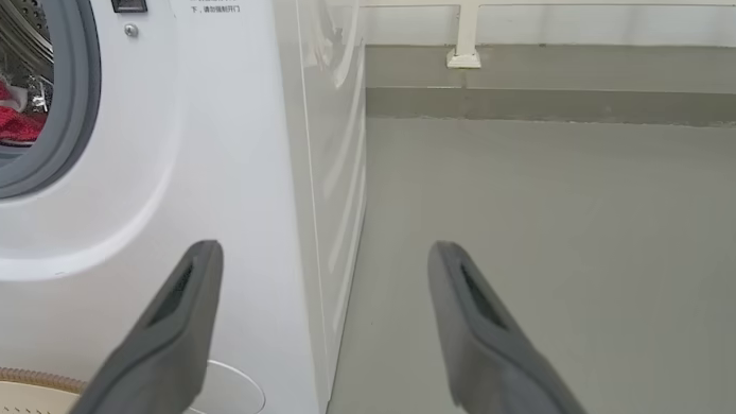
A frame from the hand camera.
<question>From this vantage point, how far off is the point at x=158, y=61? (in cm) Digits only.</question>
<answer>33.8</answer>
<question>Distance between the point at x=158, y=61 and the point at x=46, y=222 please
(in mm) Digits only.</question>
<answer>210</answer>
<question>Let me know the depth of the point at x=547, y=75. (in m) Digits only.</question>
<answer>1.207</answer>
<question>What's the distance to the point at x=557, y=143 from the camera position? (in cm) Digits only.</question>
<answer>110.7</answer>
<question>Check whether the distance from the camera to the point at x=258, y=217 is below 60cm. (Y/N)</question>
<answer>Y.</answer>
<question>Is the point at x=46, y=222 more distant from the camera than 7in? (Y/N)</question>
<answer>Y.</answer>
